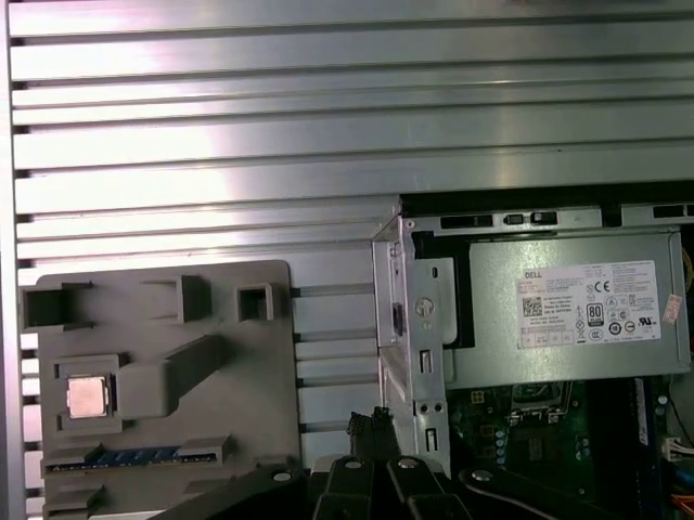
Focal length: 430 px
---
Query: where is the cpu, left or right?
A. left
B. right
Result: A. left
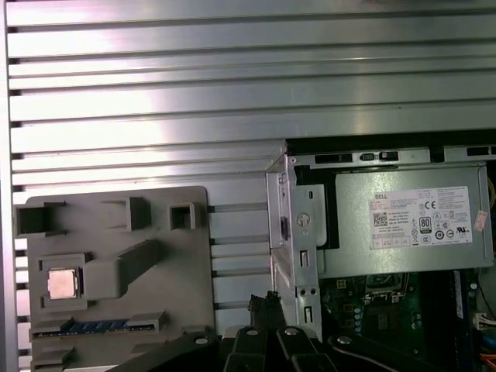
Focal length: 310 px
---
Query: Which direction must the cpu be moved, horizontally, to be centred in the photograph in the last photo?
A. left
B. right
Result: B. right
